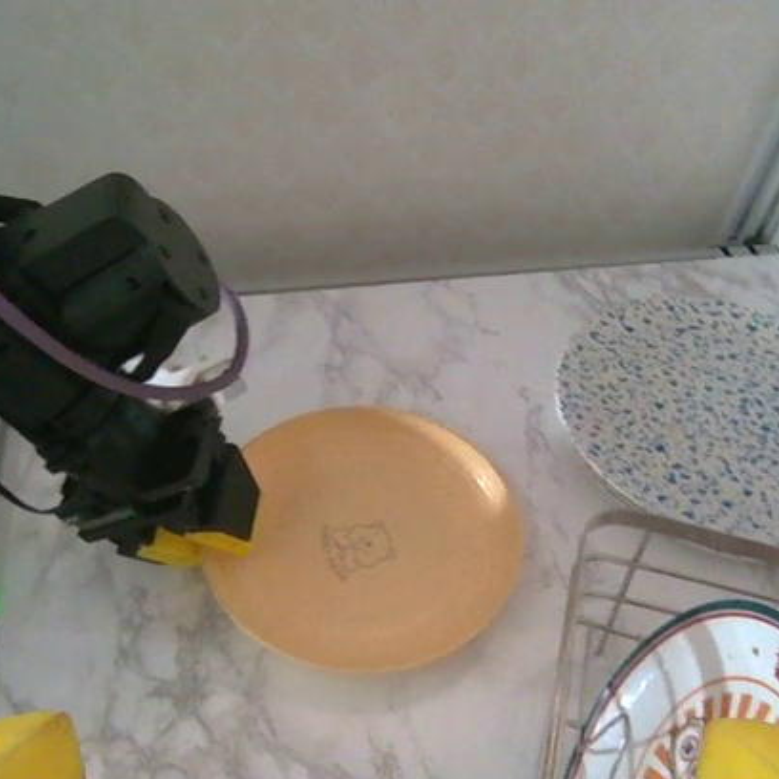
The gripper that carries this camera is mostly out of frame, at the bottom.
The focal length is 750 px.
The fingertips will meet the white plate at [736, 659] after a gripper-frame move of 0.148 m to the right, 0.138 m down and 0.188 m forward.
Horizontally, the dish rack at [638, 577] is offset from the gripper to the right.
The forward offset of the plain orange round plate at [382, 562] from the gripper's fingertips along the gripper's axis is 0.328 m.
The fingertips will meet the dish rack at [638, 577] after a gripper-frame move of 0.159 m to the right, 0.196 m down and 0.342 m forward.
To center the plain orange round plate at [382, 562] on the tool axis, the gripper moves 0.006 m to the left and 0.177 m down.
